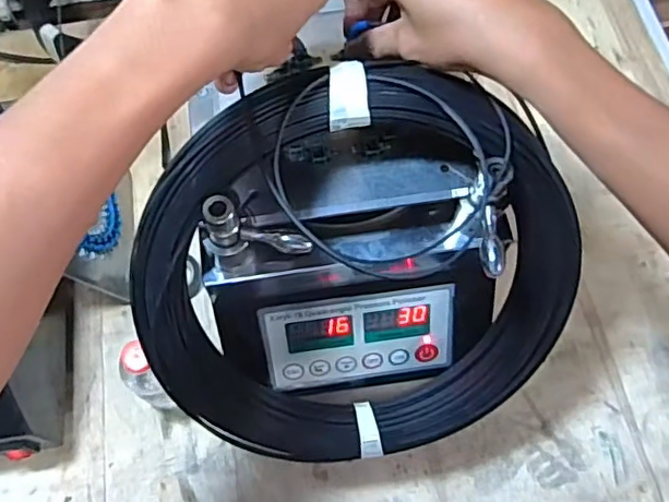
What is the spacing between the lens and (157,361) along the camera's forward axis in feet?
1.416

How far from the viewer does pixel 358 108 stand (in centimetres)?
37.2

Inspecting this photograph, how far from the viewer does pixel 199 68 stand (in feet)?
0.917

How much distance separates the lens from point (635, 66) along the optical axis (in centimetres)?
80.7

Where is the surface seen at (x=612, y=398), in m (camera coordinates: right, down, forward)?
(0.276, 0.147, 0.640)

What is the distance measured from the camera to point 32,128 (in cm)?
23.6

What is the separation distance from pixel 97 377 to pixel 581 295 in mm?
515

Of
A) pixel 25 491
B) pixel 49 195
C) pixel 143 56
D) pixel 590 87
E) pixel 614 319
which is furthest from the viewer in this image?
pixel 614 319

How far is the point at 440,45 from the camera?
0.366 m

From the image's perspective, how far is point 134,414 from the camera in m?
0.620

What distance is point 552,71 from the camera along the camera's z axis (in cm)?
34.2

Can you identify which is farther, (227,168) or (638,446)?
(638,446)

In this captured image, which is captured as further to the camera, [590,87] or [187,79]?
[590,87]

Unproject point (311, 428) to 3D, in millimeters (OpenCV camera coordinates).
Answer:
(-18, 141, 493)

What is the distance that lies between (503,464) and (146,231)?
0.419 meters

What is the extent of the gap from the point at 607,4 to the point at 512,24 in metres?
0.582

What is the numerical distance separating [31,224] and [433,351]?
36.7cm

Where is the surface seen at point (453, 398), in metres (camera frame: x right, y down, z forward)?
(0.094, 0.117, 0.500)

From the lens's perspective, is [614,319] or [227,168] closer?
[227,168]

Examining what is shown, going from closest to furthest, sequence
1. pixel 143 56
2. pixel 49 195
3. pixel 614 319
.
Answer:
pixel 49 195 < pixel 143 56 < pixel 614 319

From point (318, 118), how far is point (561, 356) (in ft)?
1.348

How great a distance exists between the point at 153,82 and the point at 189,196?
0.132 m

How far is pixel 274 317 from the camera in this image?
0.480 metres
